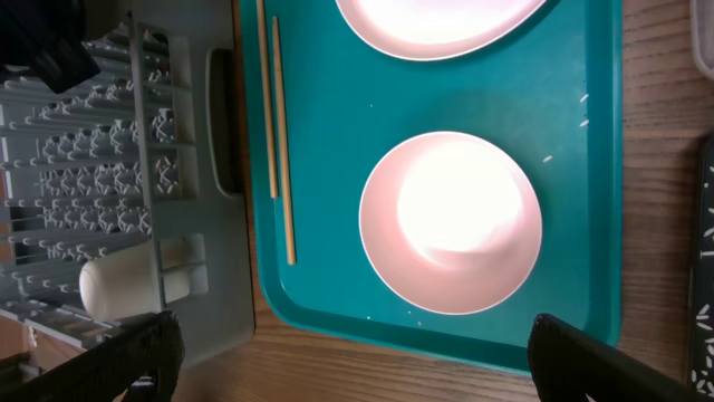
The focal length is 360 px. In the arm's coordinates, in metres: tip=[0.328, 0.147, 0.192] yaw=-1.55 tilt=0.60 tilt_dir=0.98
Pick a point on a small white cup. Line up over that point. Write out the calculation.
Small white cup: pixel (123, 284)
Spot straight below the gripper: (484, 225)
Gap right in the picture ≈ -0.292 m
Gap up in the picture ≈ -0.064 m
Picture right, in the arm's axes = (cos(yaw), sin(yaw)) = (cos(-1.55), sin(-1.55)) = (0.021, -1.000)
Picture up, in the arm's axes = (-sin(yaw), cos(yaw)) = (1.000, 0.021)
Move = gap right × picture right + gap up × picture up = -0.292 × (0.021, -1.000) + (-0.064) × (1.000, 0.021) = (-0.070, 0.291) m
New position = tip + move = (0.328, 0.147) + (-0.070, 0.291) = (0.258, 0.438) m
Distance to move = √((-0.070)² + 0.291²) = 0.299 m
Lined up already (within 0.02 m)? 0.299 ≥ 0.02, so no
